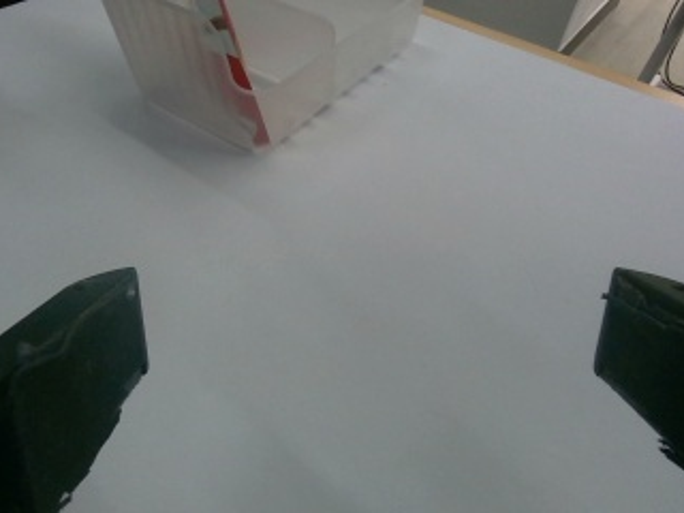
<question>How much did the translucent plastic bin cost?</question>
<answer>The photo can't tell us what the bin cost.</answer>
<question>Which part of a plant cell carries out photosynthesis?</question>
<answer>The chloroplast</answer>
<question>Hey, which is nearer the camera, point <663, 206> or point <355, 441>? Answer in JSON.</question>
<answer>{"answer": "point <355, 441>"}</answer>
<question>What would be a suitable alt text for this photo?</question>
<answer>A translucent plastic bin sits on a white tabletop in front of an open gripper.</answer>
<question>What distance is the container at <272, 65> from the camera at? (Unit: cm) Answer in JSON.</question>
<answer>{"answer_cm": 35.4}</answer>
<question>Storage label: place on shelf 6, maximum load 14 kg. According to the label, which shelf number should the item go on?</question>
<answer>Shelf 6</answer>
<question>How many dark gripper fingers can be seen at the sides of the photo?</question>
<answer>Two</answer>
